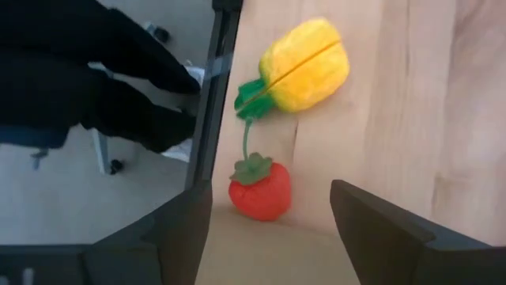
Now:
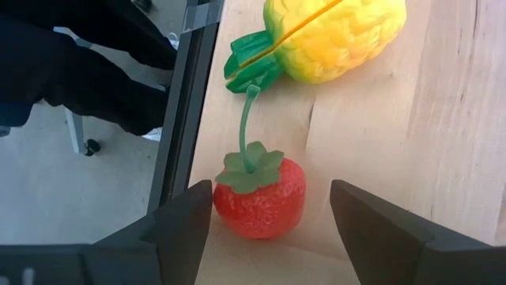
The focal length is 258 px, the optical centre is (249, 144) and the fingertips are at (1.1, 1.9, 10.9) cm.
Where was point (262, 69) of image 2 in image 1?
[259, 104]
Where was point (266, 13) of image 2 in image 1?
[260, 69]
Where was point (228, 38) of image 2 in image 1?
[236, 81]
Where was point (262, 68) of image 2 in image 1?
[259, 103]
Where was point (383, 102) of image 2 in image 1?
[346, 122]
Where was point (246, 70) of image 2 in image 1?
[248, 105]
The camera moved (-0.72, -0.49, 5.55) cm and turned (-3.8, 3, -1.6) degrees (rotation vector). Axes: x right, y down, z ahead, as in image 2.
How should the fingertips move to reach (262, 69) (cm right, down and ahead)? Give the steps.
Match in image 1: (259, 104)
Lens distortion: small
Without the rotation = (259, 104) rotated by (3.8, -3, 1.6) degrees = (247, 86)
Disparity in y = 86 − 69 = 17 px
Pixels from centre = 86 − 144 = -58 px
Depth = (focal length × move down − pixels from centre × move ahead) / disparity = (258 × (-0.49) − (-58) × 5.55) / 17 = (-126.42 − (-321.9)) / 17 = 195.48 / 17 = 11.5 cm
Right of the camera = (x − centre x) × depth / focal length = (262 − 249) × 11.5 / 258 = 0.6 cm
Down from the camera = (y − centre y) × depth / focal length = (69 − 144) × 11.5 / 258 = -3.3 cm
From the fingertips = (right, down, depth) − fingertips = (0.6, -3.3, 11.5) − (1.1, 1.9, 10.9) = (-0.5, -5.2, 0.6) cm
Would closing now pinch that exact spot? no
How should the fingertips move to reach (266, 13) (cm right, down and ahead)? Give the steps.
Match in image 1: (260, 69)
Lens distortion: small
Without the rotation = (260, 69) rotated by (3.8, -3, 1.6) degrees = (249, 50)
Disparity in y = 50 − 13 = 37 px
Pixels from centre = 50 − 144 = -94 px
Depth = (focal length × move down − pixels from centre × move ahead) / disparity = (258 × (-0.49) − (-94) × 5.55) / 37 = (-126.42 − (-521.7)) / 37 = 395.28 / 37 = 10.7 cm
Right of the camera = (x − centre x) × depth / focal length = (266 − 249) × 10.7 / 258 = 0.7 cm
Down from the camera = (y − centre y) × depth / focal length = (13 − 144) × 10.7 / 258 = -5.4 cm
From the fingertips = (right, down, depth) − fingertips = (0.7, -5.4, 10.7) − (1.1, 1.9, 10.9) = (-0.4, -7.3, -0.2) cm
Would closing now pinch that exact spot? no
